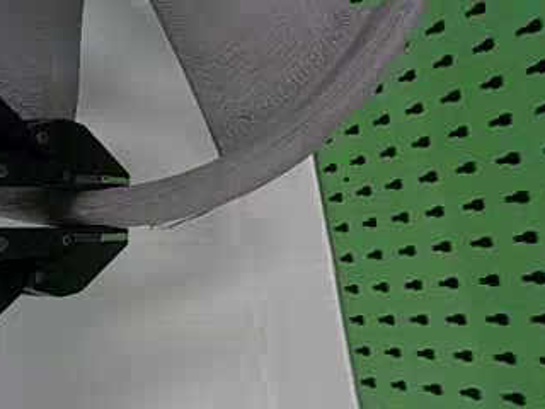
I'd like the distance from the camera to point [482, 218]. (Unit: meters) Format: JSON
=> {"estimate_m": 0.473}
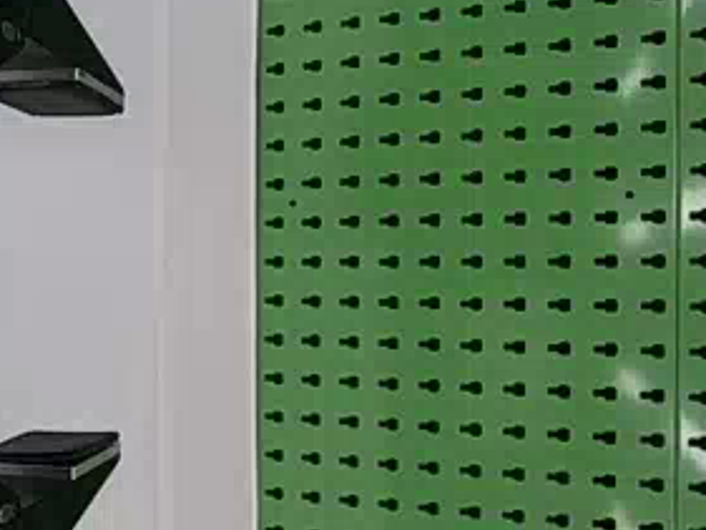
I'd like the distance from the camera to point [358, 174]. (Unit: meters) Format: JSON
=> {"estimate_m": 0.676}
